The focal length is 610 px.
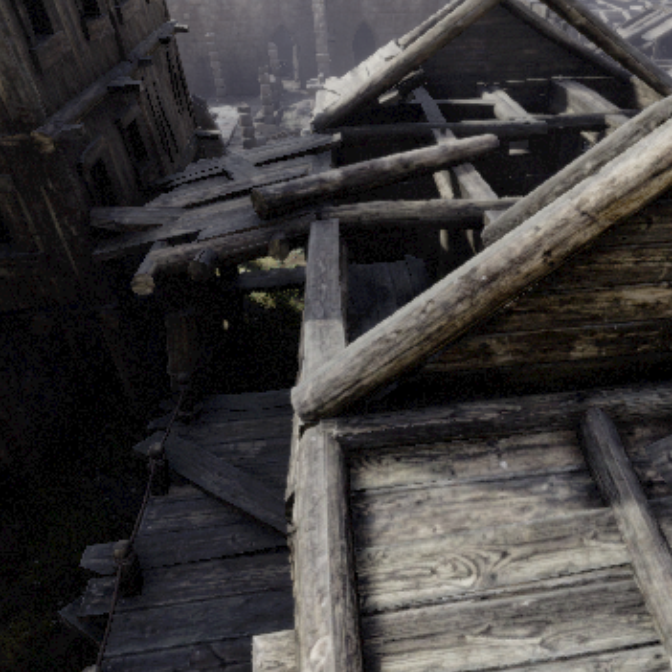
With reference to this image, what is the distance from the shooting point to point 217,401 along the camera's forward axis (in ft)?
34.6

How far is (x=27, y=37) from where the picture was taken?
8951mm

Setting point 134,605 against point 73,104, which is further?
point 73,104

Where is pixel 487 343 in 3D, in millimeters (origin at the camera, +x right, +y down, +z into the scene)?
(1234, 57, 4800)

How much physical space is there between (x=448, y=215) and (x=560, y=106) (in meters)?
9.12

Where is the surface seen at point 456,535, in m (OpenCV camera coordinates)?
(0.87, 1.39, 4.26)

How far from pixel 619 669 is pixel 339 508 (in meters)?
2.04

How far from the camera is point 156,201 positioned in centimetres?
1091

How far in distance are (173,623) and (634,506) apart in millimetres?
5353

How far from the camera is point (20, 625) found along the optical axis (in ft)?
31.5

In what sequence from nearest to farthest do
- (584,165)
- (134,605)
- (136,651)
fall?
(584,165) → (136,651) → (134,605)

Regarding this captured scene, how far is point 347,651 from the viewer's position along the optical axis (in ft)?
12.3

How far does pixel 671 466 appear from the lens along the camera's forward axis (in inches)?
174

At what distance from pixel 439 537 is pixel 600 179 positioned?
9.08ft

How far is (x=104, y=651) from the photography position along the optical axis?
6560 mm

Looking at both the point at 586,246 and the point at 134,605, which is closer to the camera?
the point at 586,246

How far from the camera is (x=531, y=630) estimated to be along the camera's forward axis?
380 centimetres

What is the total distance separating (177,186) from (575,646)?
33.7ft

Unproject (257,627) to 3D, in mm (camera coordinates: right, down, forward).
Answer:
(-787, 3160, 7075)

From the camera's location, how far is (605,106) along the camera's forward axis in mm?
13404

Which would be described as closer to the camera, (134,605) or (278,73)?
(134,605)

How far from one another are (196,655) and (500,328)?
4.88 meters

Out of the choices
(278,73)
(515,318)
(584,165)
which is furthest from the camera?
(278,73)
